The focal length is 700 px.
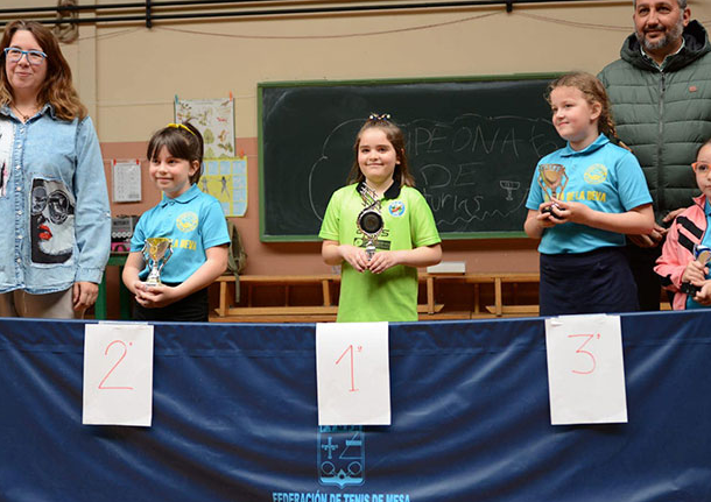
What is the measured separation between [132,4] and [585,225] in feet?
16.6

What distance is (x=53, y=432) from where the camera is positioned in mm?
1830

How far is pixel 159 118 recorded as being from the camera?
6056 millimetres

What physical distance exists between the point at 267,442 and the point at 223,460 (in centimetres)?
12

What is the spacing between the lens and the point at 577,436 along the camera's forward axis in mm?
1679

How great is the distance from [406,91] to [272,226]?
62.5 inches

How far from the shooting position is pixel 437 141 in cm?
583

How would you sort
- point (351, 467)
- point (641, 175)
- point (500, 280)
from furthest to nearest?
point (500, 280), point (641, 175), point (351, 467)

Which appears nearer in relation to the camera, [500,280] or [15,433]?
[15,433]

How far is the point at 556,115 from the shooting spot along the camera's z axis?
7.21 ft

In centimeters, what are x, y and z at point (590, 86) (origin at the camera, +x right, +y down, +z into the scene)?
(74, -51, 219)

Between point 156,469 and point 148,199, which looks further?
point 148,199

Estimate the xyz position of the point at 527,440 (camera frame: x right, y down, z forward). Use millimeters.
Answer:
(416, 459, 1700)

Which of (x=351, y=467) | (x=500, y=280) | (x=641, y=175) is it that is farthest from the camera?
(x=500, y=280)

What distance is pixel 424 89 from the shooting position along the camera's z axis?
19.0 feet

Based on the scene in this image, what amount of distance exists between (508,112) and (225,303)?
2763 mm

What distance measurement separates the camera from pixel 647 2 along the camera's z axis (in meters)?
2.40

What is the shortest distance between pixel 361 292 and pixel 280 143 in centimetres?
383

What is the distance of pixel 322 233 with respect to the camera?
2.43 metres

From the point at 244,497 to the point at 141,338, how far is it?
0.48 m

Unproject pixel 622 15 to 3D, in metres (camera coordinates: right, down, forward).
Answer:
(2.18, -1.92, 5.67)

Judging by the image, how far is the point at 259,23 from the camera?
5969 millimetres
